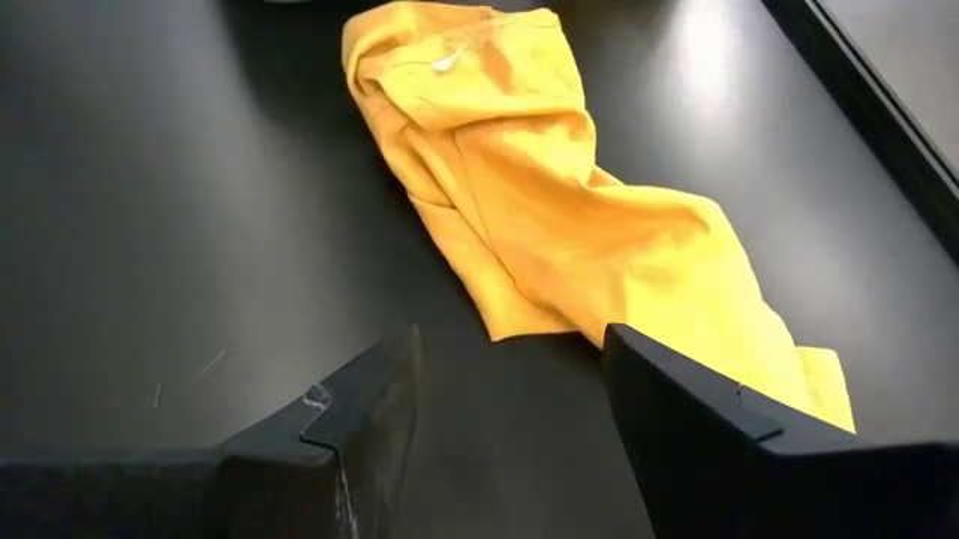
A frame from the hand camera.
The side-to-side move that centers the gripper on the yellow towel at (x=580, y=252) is 0.044 m to the right.
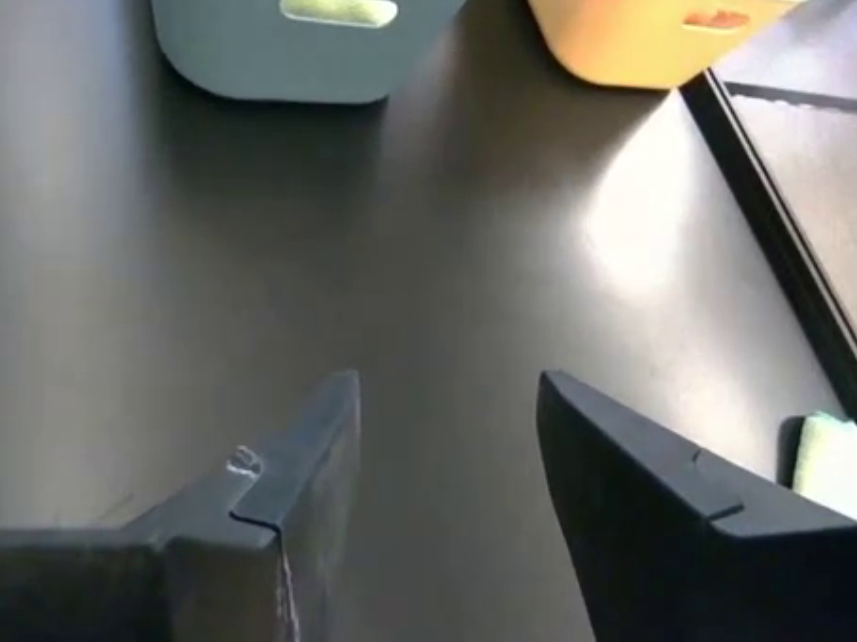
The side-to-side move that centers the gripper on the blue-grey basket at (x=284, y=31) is 0.074 m to the left.
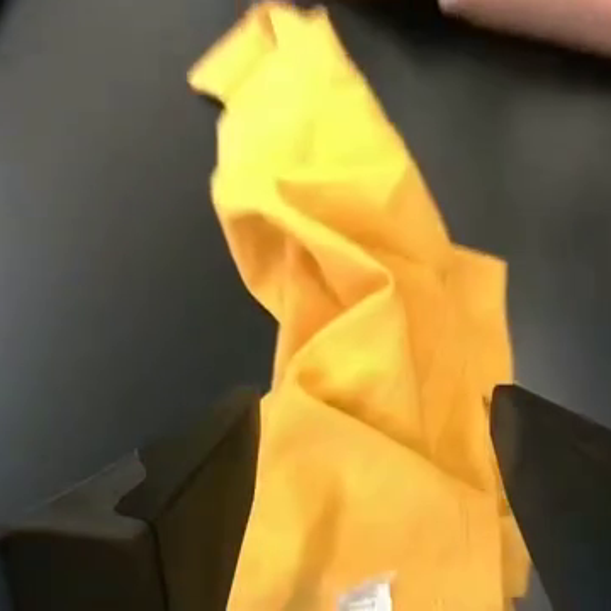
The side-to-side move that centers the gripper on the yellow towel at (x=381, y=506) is 0.010 m to the right.
